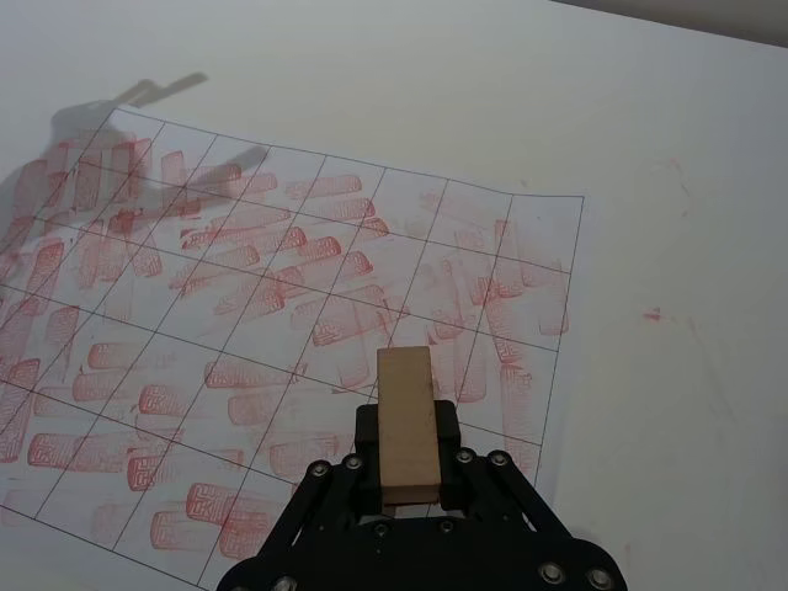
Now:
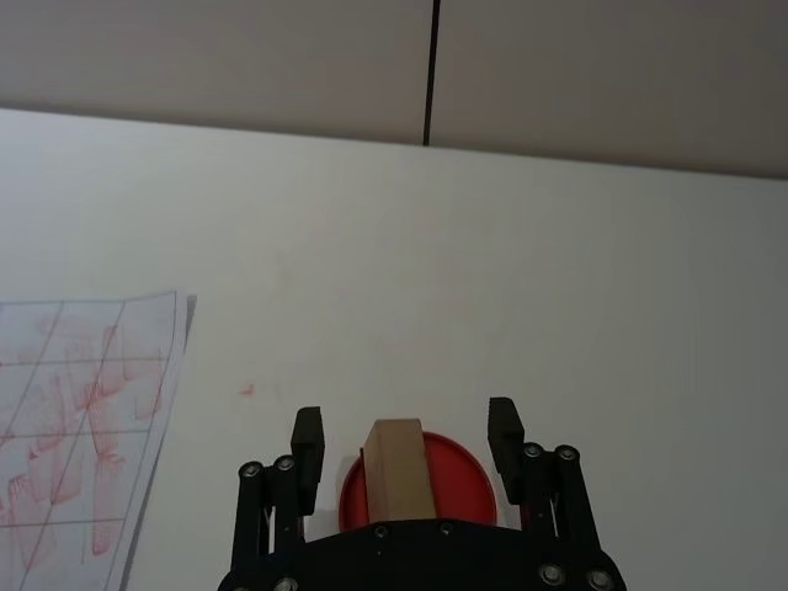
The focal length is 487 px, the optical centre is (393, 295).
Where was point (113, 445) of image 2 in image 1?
[518, 356]
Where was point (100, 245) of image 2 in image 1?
[485, 124]
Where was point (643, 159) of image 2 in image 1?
out of view
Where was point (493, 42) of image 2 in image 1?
out of view
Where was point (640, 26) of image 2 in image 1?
out of view
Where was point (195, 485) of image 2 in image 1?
[618, 430]
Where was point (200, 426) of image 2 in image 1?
[618, 361]
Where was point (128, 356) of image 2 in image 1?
[526, 257]
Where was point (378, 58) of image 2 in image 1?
out of view
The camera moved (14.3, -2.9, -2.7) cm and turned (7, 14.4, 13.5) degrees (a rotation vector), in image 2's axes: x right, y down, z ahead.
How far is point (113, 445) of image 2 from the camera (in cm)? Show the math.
Same point in image 1: (518, 356)
Lens distortion: small
Corrected for the turn = (518, 356) rotated by (-7, -14.4, -13.5) degrees = (413, 398)
Parallax in x = 413 − 113 = 300 px
Pixels from centre = 413 − 393 = 20 px
Depth = (focal length × move right − pixels from centre × move ahead) ÷ parallax = (487 × 14.3 − 20 × (-2.7)) ÷ 300 = (6964.1 − (-54)) ÷ 300 = 7018.1 ÷ 300 = 23.4 cm
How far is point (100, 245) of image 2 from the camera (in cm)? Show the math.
Same point in image 1: (485, 124)
Lens distortion: small
Corrected for the turn = (485, 124) rotated by (-7, -14.4, -13.5) degrees = (328, 187)
Parallax in x = 328 − 100 = 228 px
Pixels from centre = 328 − 393 = -65 px
Depth = (focal length × move right − pixels from centre × move ahead) ÷ parallax = (487 × 14.3 − (-65) × (-2.7)) ÷ 228 = (6964.1 − 175.5) ÷ 228 = 6788.6 ÷ 228 = 29.8 cm
